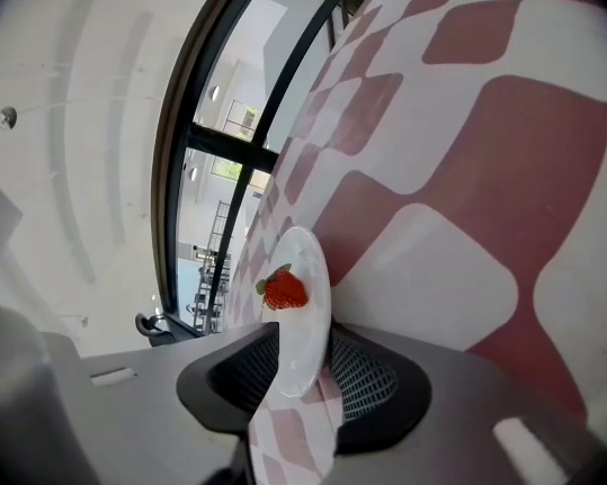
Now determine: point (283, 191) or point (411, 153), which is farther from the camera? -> Point (283, 191)
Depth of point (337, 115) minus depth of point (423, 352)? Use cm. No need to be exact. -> Roughly 10 cm
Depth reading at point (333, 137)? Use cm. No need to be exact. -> Roughly 16 cm
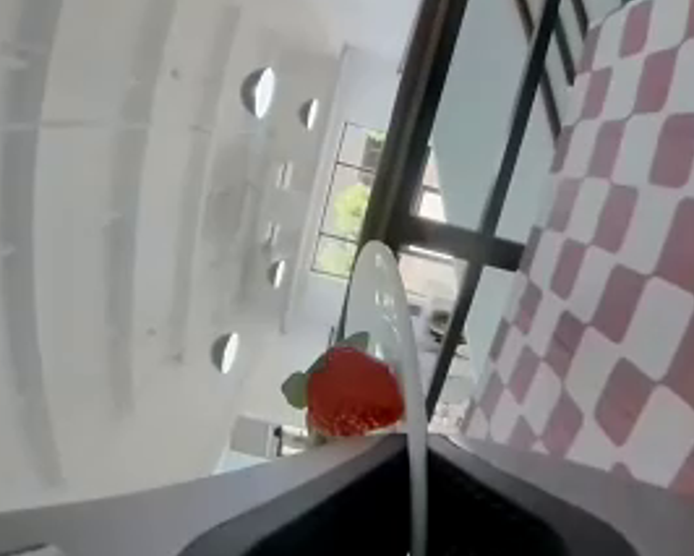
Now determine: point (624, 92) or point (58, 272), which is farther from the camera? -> Point (58, 272)
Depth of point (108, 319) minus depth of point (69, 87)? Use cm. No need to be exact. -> Roughly 154 cm
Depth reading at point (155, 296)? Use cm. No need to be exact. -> Roughly 495 cm
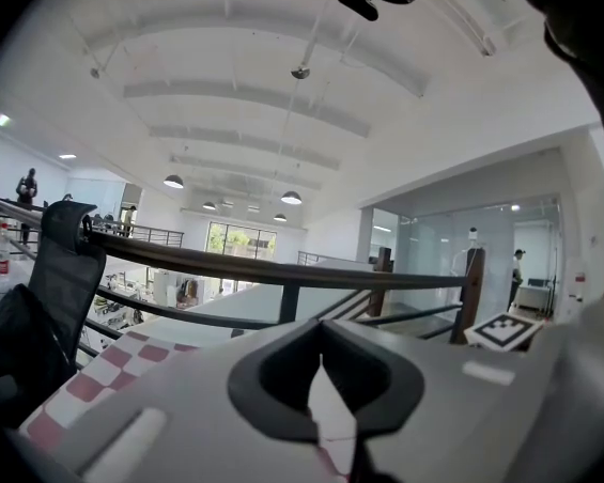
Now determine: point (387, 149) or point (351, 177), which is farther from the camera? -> Point (351, 177)
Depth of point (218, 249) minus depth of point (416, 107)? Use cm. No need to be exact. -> Roughly 324 cm
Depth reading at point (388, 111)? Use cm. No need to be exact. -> Roughly 217 cm
